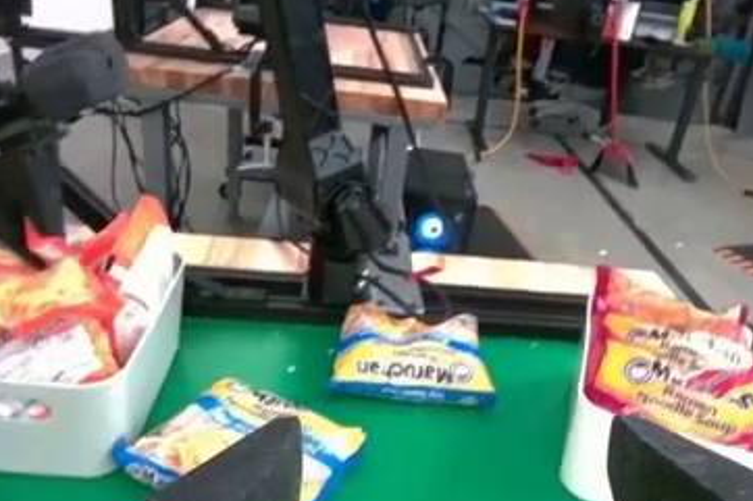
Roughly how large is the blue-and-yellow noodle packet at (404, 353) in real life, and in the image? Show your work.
Actual span: about 11.9 cm
Edge pixels: (339, 347), (483, 362)
Span in the image = sqrt((483 - 339)^2 + (362 - 347)^2) = 145 px
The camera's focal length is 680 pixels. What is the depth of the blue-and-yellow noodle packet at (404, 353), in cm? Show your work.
Distance from the camera = focal length * actual span / span in the image = 680 * 11.9 / 145 = 55.8 cm
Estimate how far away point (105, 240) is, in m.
0.47
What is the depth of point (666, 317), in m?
0.53
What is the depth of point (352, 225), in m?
0.58
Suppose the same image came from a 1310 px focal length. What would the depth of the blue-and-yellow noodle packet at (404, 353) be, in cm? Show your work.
Distance from the camera = focal length * actual span / span in the image = 1310 * 11.9 / 145 = 107.5 cm
